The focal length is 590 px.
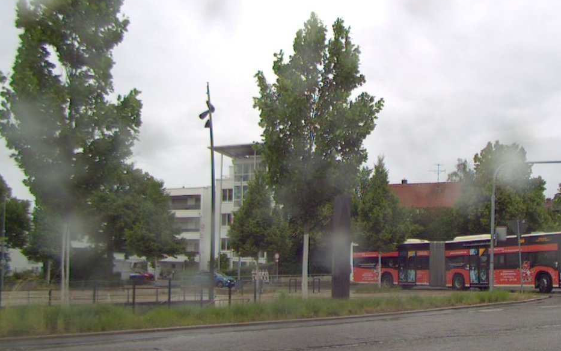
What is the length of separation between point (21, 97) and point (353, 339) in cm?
777

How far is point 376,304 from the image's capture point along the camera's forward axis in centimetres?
1525

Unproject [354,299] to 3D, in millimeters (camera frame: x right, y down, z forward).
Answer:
(2103, 3344, 16370)

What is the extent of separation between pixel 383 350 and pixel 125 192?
192ft

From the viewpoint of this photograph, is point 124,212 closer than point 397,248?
No

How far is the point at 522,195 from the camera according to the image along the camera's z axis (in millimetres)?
48193

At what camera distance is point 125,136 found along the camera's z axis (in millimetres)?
13540

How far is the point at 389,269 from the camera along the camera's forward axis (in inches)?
1485

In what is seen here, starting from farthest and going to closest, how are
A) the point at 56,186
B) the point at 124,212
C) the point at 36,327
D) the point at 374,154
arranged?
the point at 124,212
the point at 374,154
the point at 56,186
the point at 36,327

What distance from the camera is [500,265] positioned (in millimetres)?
30558

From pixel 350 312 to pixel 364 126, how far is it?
5156 mm

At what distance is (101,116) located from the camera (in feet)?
43.7

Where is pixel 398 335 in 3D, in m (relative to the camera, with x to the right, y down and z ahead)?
(2.12, 2.73, 10.26)

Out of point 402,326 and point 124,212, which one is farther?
point 124,212

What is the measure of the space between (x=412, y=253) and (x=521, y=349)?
2836 cm

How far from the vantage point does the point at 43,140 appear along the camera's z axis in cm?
1225

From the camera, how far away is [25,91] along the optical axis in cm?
1200

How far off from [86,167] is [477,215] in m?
40.9

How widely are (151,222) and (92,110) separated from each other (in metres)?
30.7

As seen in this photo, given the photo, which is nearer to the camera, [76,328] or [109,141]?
[76,328]

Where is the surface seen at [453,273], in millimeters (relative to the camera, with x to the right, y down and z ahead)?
(10186, 5496, 33837)

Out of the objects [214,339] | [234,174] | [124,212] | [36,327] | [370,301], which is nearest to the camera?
[214,339]

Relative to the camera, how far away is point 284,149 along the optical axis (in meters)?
16.3
